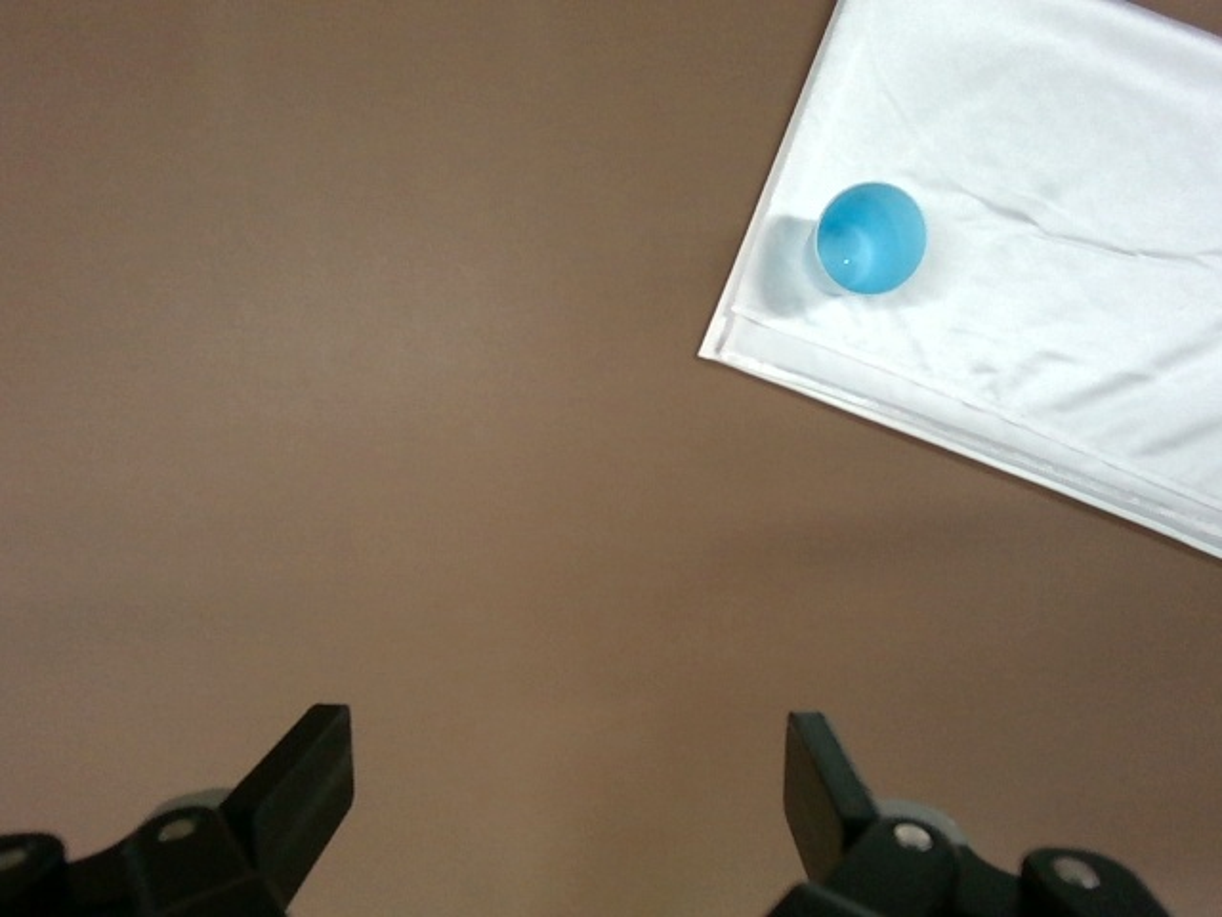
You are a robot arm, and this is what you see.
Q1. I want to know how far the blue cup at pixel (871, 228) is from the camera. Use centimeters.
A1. Looking through the camera, the blue cup at pixel (871, 228) is about 50.3 centimeters away.

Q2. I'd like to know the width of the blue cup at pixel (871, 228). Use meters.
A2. Side to side, the width of the blue cup at pixel (871, 228) is about 0.073 meters.

